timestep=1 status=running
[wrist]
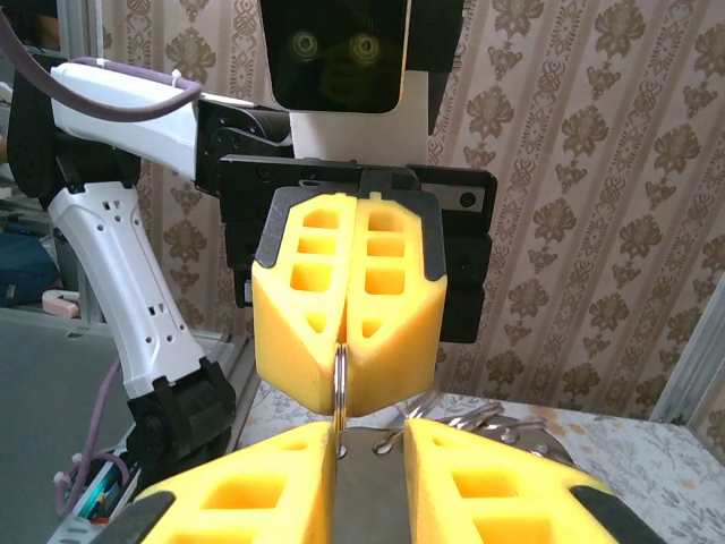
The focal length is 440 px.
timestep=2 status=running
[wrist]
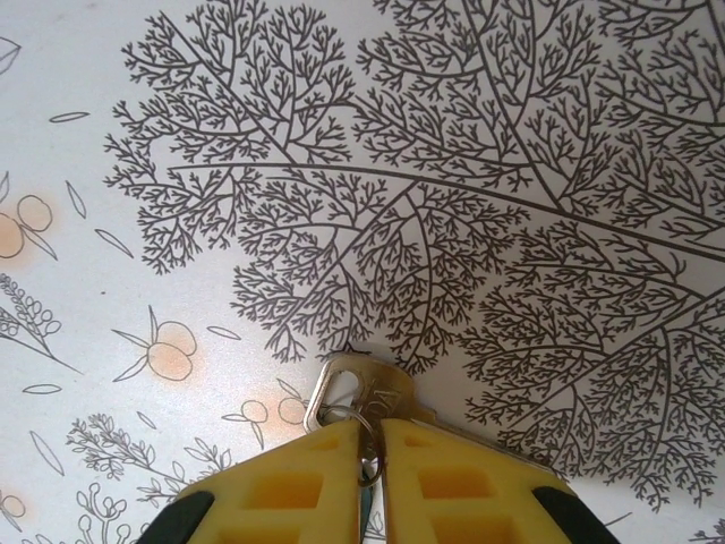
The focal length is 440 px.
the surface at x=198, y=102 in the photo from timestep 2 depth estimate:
86 mm.
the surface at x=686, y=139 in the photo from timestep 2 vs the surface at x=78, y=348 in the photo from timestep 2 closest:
The surface at x=686, y=139 in the photo from timestep 2.
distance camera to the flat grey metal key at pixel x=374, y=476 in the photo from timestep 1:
526 mm.
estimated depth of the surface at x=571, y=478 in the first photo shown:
65 mm.
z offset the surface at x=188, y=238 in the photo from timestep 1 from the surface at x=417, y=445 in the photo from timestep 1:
620 mm.
